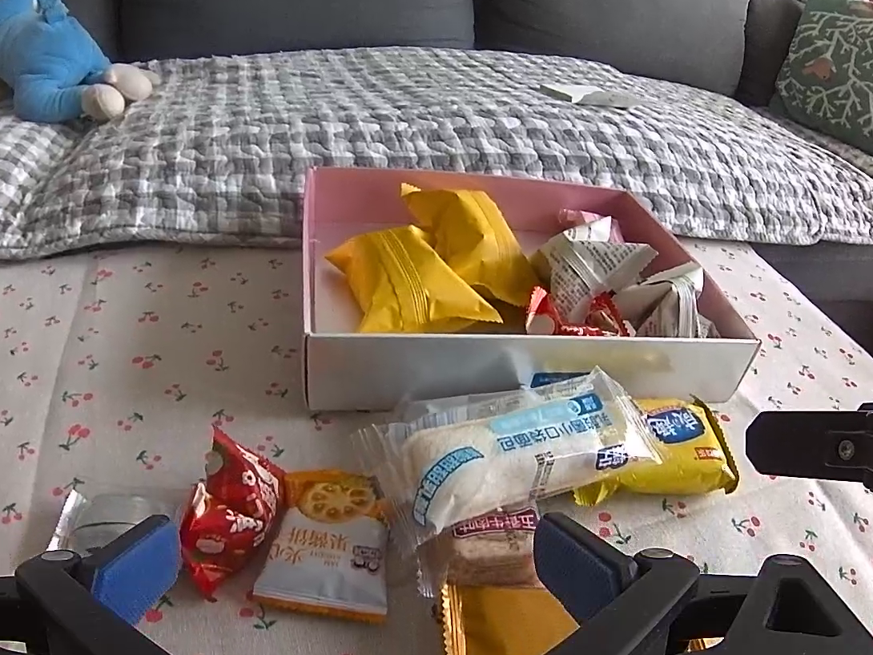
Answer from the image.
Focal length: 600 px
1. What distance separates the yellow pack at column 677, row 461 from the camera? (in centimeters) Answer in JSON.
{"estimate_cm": 24}
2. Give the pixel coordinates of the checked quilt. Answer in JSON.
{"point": [357, 144]}
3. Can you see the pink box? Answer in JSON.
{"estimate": true}
